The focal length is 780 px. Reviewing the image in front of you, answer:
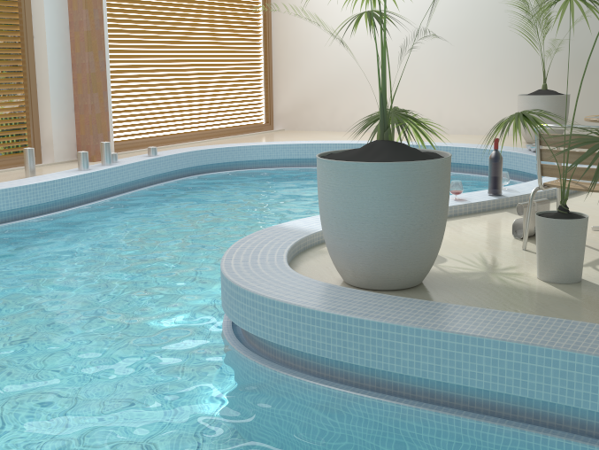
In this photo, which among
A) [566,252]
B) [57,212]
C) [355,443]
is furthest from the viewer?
[57,212]

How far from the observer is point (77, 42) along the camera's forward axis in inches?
367

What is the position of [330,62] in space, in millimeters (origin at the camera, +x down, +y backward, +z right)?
(-2729, -13180, 516)

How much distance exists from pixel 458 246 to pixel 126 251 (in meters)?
2.53

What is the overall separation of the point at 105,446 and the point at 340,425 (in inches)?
34.5

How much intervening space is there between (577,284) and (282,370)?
5.03ft

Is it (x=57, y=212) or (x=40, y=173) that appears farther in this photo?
(x=40, y=173)

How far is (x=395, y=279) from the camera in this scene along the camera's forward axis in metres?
3.81

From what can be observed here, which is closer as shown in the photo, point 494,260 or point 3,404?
point 3,404

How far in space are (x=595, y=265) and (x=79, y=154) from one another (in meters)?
5.44

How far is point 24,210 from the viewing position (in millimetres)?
7258

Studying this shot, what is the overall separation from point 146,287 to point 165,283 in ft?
0.45

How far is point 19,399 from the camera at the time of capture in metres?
3.24

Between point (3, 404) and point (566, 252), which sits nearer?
point (3, 404)

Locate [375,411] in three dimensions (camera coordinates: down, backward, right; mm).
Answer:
(730, -3132, 296)

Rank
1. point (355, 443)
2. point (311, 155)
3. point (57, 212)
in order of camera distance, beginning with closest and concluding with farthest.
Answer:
1. point (355, 443)
2. point (57, 212)
3. point (311, 155)

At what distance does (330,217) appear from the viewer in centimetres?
381

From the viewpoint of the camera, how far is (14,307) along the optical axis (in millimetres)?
4498

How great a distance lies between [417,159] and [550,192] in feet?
9.81

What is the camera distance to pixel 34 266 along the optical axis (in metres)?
5.47

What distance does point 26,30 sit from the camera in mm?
9076

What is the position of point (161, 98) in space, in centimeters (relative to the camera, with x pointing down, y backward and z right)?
(-190, -1166, -208)

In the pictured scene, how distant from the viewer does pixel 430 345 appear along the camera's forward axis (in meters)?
3.08
